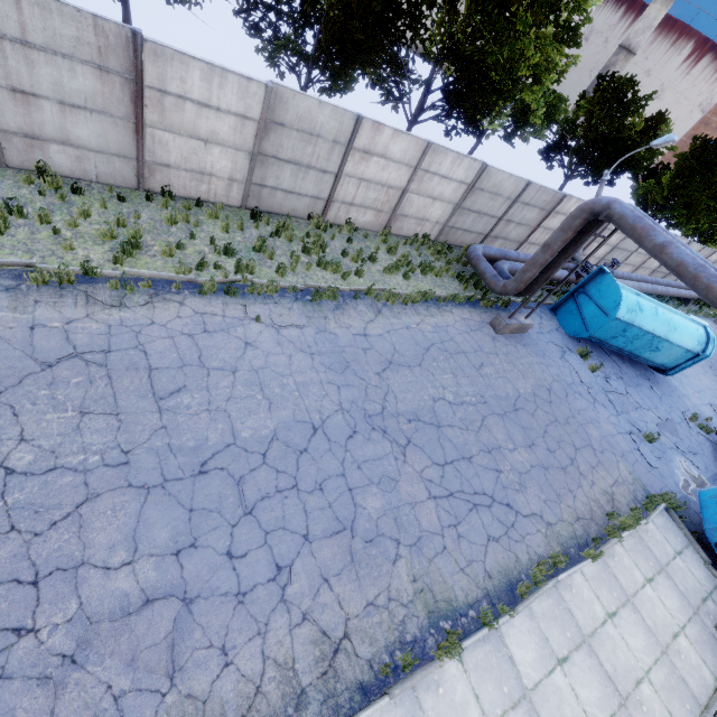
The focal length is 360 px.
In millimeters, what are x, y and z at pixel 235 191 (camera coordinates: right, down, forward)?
(-3884, -5303, 11352)

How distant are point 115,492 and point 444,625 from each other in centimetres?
590

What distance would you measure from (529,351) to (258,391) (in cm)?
1063

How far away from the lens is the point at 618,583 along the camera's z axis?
331 inches

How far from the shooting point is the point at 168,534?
548 cm

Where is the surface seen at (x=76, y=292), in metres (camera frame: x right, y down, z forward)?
(-5.86, -1.36, 7.46)

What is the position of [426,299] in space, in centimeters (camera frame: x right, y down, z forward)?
(243, -211, 1286)

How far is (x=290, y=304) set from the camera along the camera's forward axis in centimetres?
990

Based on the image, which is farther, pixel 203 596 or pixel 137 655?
pixel 203 596

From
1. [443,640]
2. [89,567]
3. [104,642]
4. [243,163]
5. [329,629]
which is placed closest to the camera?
[104,642]

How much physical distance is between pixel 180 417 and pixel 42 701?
3848mm

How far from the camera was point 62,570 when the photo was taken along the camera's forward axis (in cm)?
476

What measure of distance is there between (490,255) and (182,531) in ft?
48.7

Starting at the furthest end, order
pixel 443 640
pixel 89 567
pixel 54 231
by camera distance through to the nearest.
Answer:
pixel 54 231, pixel 443 640, pixel 89 567

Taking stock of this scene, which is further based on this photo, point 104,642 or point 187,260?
point 187,260

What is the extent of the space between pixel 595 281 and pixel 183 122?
52.4 feet

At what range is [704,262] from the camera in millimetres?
8883

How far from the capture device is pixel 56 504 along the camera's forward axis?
5172mm

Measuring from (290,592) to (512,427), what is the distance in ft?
24.7

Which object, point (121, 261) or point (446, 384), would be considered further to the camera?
point (446, 384)

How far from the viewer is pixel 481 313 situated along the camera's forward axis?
14.1 metres

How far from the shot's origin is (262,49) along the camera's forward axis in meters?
13.0

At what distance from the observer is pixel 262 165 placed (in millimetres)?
11070
